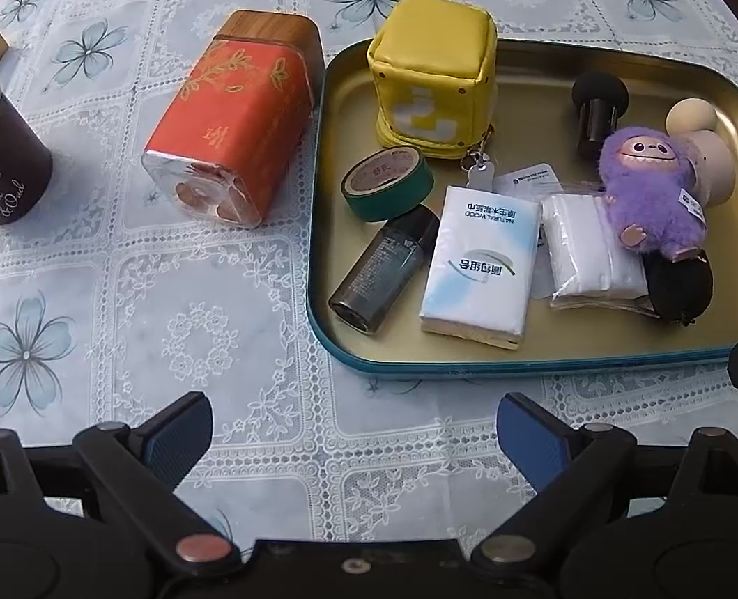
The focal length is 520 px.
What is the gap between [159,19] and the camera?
0.374m

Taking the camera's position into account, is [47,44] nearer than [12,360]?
No

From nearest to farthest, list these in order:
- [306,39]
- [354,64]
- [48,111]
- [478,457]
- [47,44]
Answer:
[478,457], [306,39], [354,64], [48,111], [47,44]

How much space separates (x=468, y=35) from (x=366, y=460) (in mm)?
225

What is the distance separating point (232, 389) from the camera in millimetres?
267

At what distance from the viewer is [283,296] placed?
0.932ft

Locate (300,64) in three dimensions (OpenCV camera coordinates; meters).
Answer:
(-0.039, -0.135, 0.276)

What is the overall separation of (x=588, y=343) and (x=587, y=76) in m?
0.170

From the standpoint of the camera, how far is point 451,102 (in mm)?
253

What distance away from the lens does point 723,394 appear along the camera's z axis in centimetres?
24.9

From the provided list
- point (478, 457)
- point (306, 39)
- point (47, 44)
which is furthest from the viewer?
point (47, 44)

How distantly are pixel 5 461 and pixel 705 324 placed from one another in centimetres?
32.5

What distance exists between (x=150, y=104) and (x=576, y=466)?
36.5 cm

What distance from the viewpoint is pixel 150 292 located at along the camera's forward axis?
0.288 m

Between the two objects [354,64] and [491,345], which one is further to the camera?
[354,64]

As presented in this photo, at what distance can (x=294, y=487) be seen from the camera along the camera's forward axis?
9.79 inches

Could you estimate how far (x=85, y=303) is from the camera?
288 mm

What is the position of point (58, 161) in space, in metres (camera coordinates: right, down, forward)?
(-0.231, -0.100, 0.328)

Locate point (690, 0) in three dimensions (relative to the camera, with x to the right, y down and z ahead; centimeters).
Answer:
(30.9, -28.0, 36.5)

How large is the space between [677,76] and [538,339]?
0.752ft

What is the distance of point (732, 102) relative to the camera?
29.4cm

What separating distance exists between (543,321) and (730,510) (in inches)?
8.39

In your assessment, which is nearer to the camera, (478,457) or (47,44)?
(478,457)
